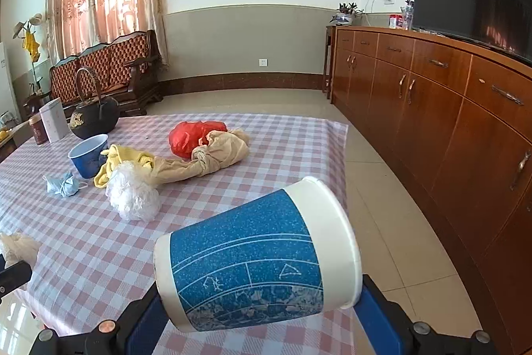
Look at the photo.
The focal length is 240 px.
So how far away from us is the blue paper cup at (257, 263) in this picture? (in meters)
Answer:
Approx. 0.094 meters
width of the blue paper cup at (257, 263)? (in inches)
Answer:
Approx. 2.2 inches
